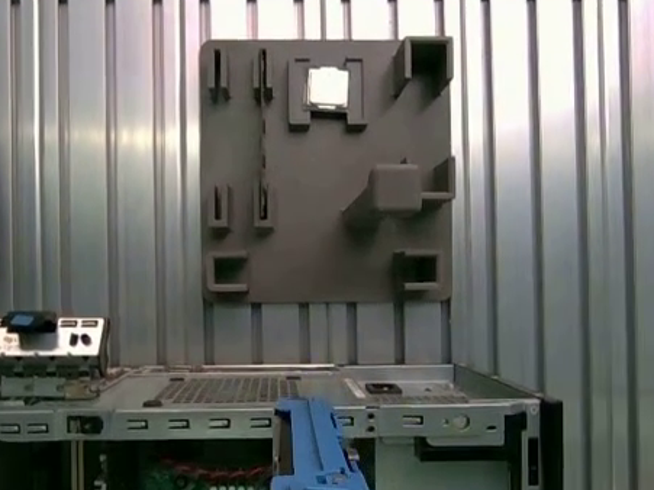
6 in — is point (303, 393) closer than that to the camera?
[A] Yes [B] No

B

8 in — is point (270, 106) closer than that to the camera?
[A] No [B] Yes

A

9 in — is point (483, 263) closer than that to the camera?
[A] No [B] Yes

A

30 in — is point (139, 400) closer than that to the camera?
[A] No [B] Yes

B

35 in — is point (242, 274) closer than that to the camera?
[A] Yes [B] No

A

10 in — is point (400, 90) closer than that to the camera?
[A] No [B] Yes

A

